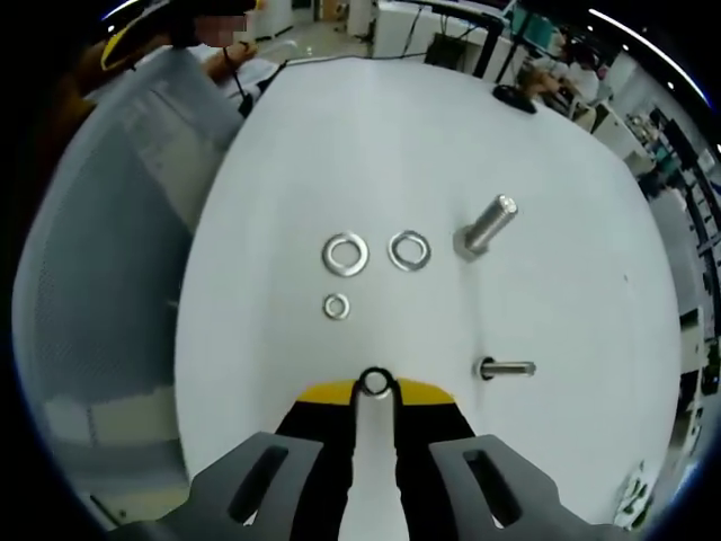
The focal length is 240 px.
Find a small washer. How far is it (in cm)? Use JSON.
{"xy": [409, 236], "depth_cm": 19.5}
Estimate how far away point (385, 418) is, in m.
0.148
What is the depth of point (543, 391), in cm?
15.8
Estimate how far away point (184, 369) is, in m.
0.145
